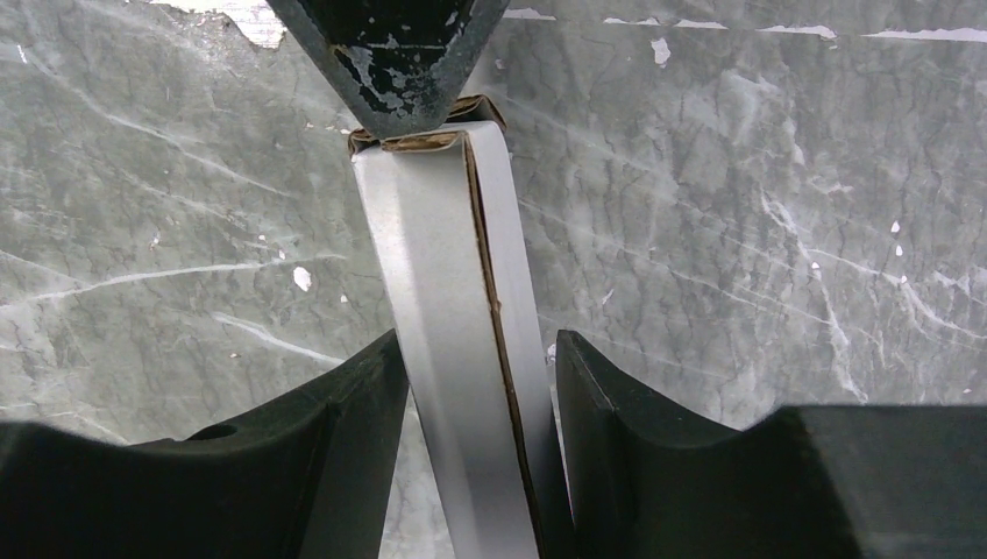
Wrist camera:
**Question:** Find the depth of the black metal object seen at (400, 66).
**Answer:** 2.6 inches.

